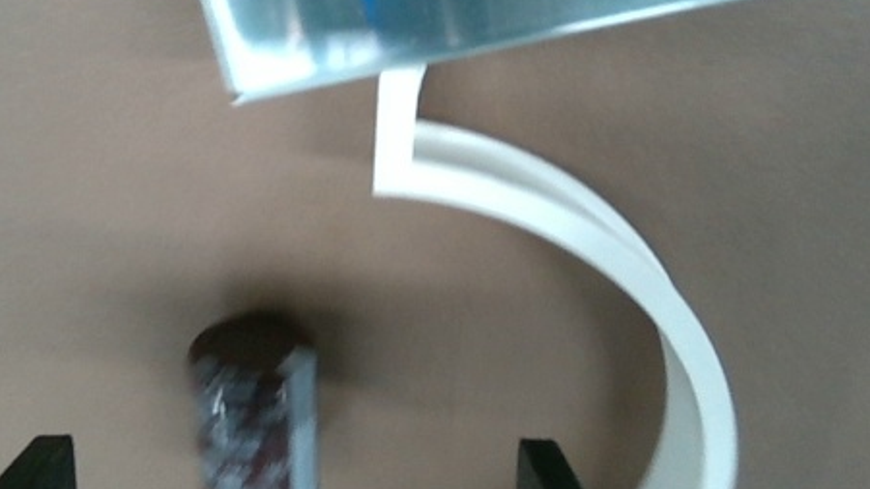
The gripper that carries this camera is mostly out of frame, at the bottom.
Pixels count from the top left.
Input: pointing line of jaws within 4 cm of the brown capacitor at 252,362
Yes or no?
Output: yes
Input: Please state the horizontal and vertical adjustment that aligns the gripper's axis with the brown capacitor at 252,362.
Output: left by 1.0 cm and up by 2.4 cm
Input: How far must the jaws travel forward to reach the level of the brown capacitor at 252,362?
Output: 0.6 cm
